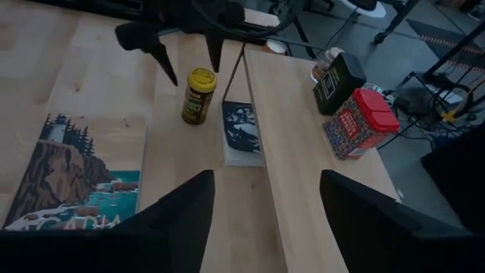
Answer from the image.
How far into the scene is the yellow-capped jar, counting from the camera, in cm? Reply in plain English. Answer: Roughly 41.1 centimeters from the viewpoint.
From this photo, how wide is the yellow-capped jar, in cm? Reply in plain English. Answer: Close to 4.3 centimeters.
